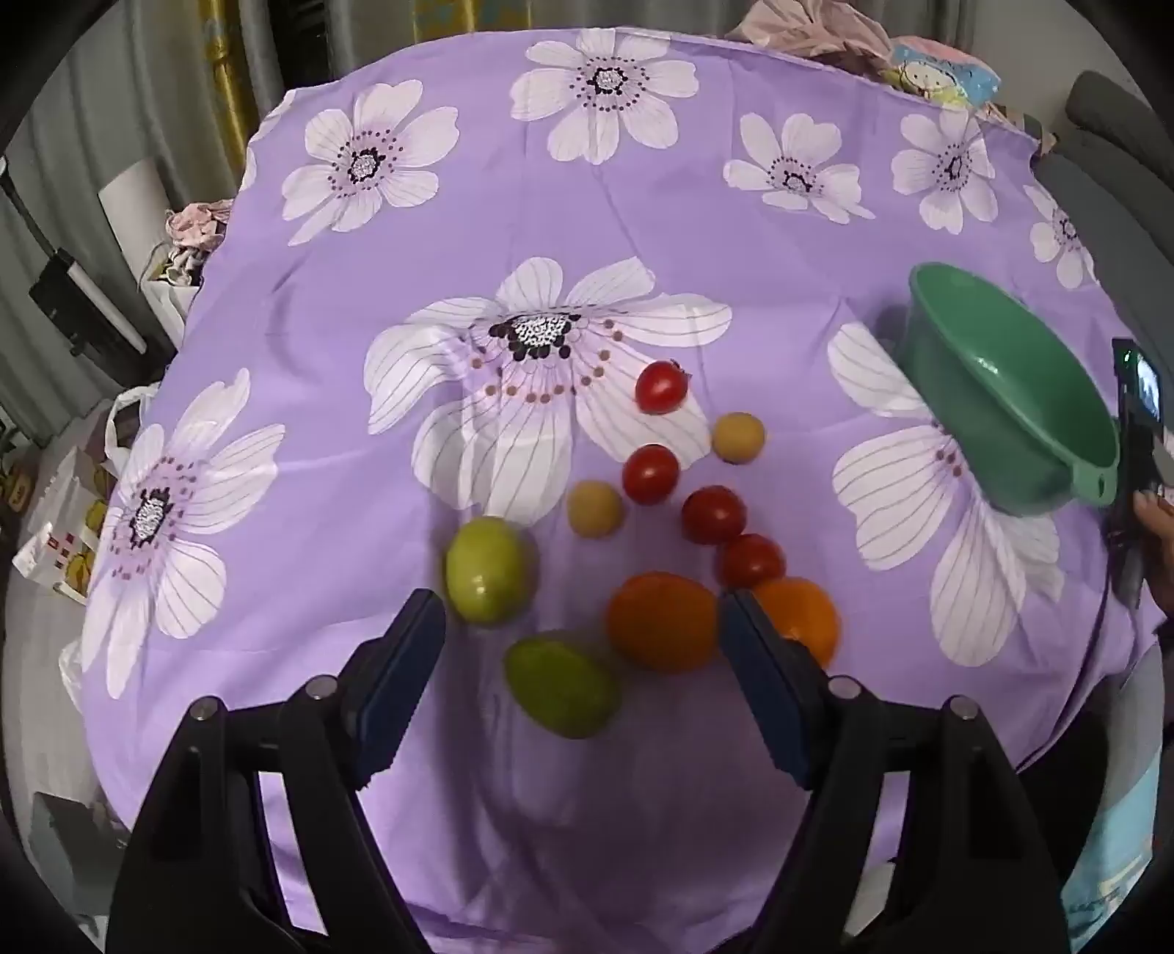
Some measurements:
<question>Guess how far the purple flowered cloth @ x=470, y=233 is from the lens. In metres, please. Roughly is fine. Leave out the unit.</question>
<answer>0.38</answer>
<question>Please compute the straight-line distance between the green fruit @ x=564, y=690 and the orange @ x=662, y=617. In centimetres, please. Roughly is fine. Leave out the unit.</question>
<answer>4</answer>
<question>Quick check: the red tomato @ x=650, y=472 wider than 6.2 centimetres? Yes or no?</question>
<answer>no</answer>
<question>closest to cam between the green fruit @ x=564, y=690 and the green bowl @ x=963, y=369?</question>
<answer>green fruit</answer>
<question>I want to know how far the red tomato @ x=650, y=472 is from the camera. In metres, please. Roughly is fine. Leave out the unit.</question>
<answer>0.21</answer>
